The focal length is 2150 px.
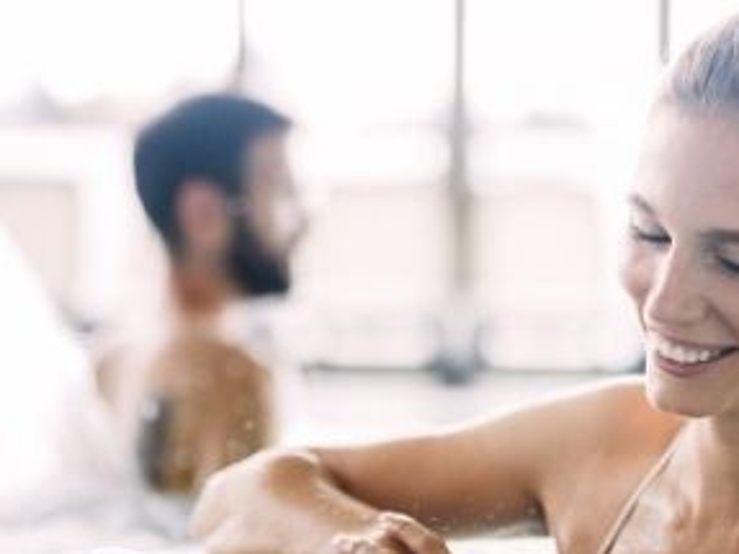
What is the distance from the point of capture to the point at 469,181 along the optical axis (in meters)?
10.7

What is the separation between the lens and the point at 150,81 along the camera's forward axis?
11.0 meters

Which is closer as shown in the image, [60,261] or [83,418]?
[83,418]

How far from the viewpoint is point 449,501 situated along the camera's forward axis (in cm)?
237

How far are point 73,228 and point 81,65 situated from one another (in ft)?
3.85

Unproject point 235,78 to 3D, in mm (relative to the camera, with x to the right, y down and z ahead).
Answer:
(-657, -972, 10555)

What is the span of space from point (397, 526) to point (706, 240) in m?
0.43

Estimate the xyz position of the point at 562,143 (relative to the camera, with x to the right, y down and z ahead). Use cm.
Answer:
(98, -68, 1090)

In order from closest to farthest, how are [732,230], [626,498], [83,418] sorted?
1. [732,230]
2. [626,498]
3. [83,418]

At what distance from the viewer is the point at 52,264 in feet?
33.6

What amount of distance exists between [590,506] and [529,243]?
26.7 feet

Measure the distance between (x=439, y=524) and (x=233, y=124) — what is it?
72.4 inches

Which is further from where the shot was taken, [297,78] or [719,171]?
[297,78]

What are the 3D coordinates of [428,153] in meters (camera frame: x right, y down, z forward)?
(0.30, -0.62, 10.79)

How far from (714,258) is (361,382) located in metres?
8.97

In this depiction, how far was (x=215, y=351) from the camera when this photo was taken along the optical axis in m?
4.09

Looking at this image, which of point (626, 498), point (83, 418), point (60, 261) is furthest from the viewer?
point (60, 261)

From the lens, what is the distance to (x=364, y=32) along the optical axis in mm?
10594

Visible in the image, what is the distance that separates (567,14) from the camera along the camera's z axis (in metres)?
10.5

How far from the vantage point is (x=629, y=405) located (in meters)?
2.30

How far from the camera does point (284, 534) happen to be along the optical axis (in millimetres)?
2209

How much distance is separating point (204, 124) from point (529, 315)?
624 centimetres

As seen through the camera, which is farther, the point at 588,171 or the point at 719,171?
the point at 588,171
